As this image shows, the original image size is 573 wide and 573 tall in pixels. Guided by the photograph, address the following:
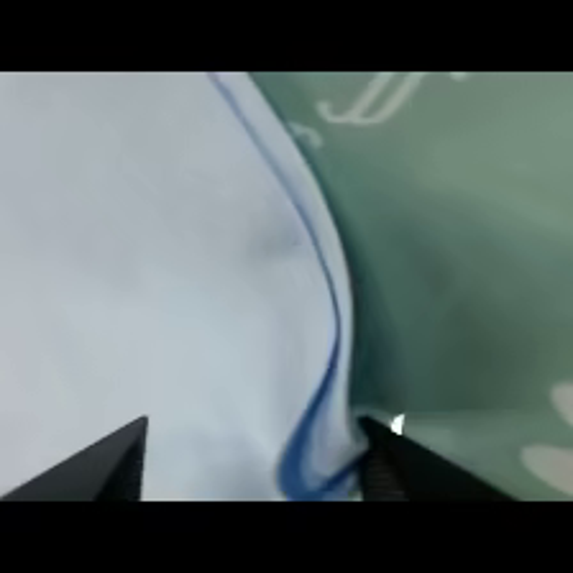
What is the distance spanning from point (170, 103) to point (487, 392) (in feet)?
0.376

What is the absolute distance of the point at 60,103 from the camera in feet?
0.592

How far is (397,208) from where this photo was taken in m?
0.140

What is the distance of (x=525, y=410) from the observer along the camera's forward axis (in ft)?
0.489

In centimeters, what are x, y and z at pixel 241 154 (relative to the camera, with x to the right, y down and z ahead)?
(-0.2, -4.5, 16.0)

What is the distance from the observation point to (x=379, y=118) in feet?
0.424

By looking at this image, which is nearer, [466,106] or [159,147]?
[466,106]

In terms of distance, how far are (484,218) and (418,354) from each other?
1.75 inches

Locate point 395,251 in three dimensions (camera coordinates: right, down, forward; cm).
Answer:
(3.7, -1.7, 14.8)

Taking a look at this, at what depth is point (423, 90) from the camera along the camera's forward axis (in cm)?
12.1

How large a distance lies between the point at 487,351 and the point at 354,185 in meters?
0.053

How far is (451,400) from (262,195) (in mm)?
77

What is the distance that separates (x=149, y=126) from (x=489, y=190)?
0.096 metres

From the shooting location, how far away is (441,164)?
0.418 ft

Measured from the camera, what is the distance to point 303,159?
0.149 meters

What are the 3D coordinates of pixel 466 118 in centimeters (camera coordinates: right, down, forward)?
(4.5, -4.1, 12.0)

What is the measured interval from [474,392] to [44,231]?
159 mm

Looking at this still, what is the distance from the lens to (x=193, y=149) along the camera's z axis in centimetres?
16.7

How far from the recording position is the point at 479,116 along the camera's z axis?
4.67 inches
